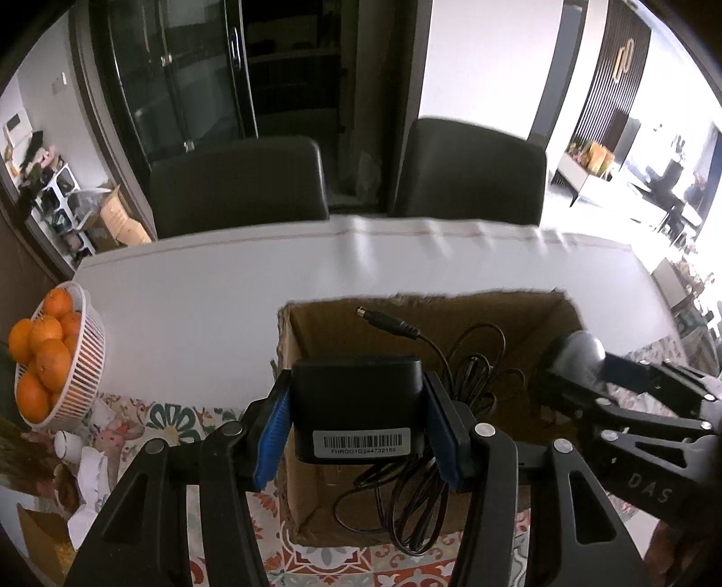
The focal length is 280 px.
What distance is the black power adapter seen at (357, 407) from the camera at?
roughly 0.095m
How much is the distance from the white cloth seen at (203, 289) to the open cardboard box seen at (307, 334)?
roughly 0.256m
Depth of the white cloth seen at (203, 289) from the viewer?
roughly 0.365m
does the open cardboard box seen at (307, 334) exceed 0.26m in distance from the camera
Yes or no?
no
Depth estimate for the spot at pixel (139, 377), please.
roughly 0.286m
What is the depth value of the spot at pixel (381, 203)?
roughly 1.552m
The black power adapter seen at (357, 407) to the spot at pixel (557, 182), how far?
roughly 2.901m
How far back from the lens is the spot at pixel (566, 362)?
roughly 0.117m
